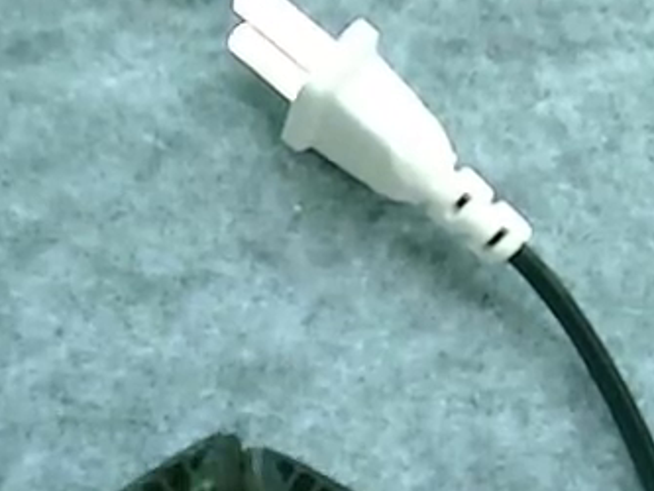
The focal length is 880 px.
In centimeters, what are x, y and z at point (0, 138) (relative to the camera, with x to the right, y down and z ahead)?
(-5.0, -1.6, 13.6)

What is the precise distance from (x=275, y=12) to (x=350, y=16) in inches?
0.91

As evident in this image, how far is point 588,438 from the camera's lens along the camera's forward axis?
13.4 cm

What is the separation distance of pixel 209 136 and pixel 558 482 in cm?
7.5

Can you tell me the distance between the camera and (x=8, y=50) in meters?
0.139

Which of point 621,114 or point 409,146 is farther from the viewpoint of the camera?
point 621,114

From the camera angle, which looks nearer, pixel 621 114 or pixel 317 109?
pixel 317 109

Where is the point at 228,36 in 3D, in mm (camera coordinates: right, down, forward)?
(-16, -33, 143)

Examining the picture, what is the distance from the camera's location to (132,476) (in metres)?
0.127

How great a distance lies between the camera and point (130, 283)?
133 mm

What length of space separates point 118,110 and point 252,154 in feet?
0.071

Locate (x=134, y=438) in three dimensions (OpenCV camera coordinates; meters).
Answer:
(-0.028, 0.028, 0.128)

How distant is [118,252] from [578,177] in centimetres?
7.3

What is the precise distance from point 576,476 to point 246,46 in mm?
81

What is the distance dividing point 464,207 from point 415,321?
0.065 ft

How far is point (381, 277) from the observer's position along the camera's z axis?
0.136 m

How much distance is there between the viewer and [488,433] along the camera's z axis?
0.436 feet

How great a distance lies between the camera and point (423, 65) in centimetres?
14.5

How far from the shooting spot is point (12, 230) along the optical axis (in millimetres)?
133

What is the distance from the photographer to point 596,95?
0.147m
